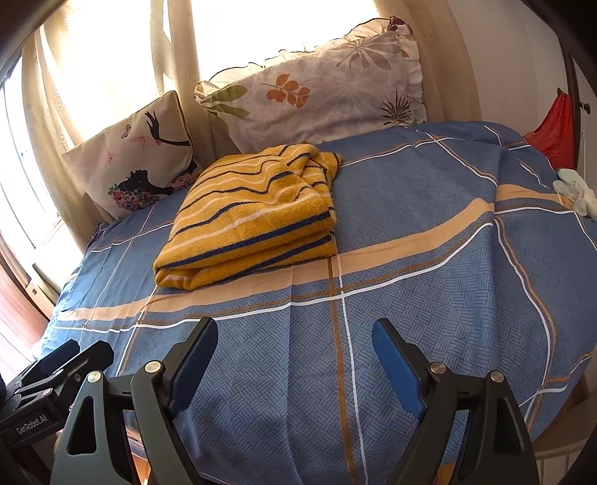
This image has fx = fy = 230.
The real-world distance between the spot at (297, 298) and the spot at (399, 190) is approximately 17.8 cm.
From the lens, the spot at (475, 258) is about 12.8 cm away.
Between the spot at (130, 281) and the spot at (297, 298), the more distant from the lens is the spot at (130, 281).
In this image, the depth of the spot at (242, 251) is roughly 20.3 cm.
